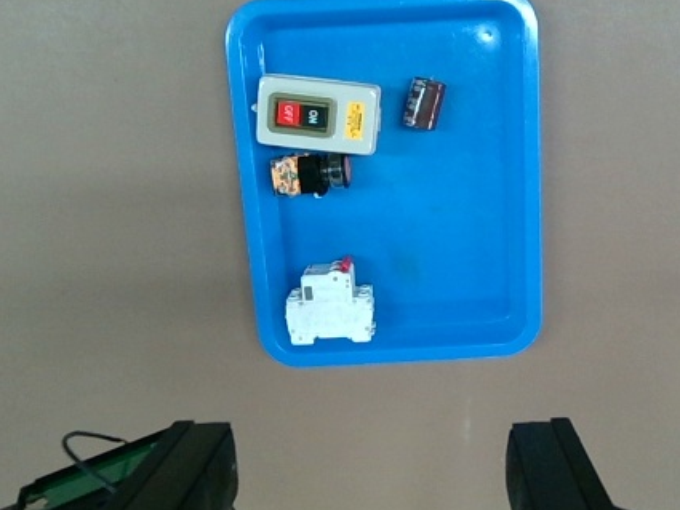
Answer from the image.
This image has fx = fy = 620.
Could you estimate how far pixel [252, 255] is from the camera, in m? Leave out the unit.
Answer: 0.572
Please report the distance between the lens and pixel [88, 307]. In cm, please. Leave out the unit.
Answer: 63.5
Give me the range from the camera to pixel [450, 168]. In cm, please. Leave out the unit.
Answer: 56.0
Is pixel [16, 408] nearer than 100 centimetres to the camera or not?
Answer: Yep
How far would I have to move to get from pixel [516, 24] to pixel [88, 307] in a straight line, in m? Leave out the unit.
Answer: 0.479
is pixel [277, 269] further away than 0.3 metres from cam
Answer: Yep
